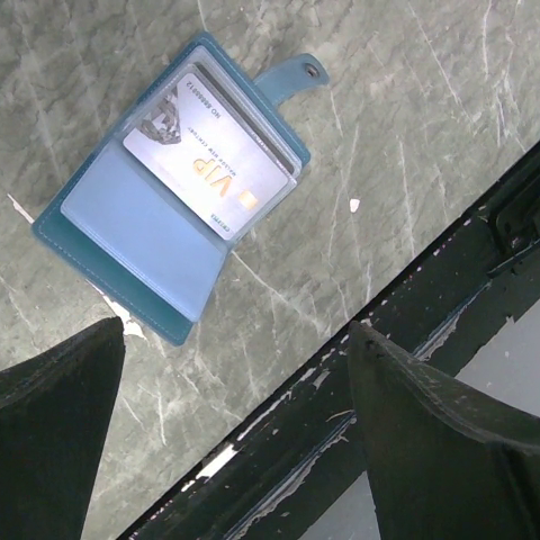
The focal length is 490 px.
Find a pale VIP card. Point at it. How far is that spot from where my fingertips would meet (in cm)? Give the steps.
Where the fingertips would meet: pixel (234, 330), depth ~ 14.9 cm
Pale VIP card: pixel (190, 141), depth ~ 27.3 cm
Forward = object depth - fingertip depth = 27.3 - 14.9 = 12.4 cm
Right of the fingertips ~ -3.0 cm
Down from the fingertips ~ -9.2 cm
Distance = sqrt(forward**2 + right**2 + down**2) = sqrt(12.4**2 + (-3.0)**2 + (-9.2)**2) = 15.7 cm
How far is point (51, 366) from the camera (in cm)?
10.2
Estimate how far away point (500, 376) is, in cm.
46.3
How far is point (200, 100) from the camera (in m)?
0.27
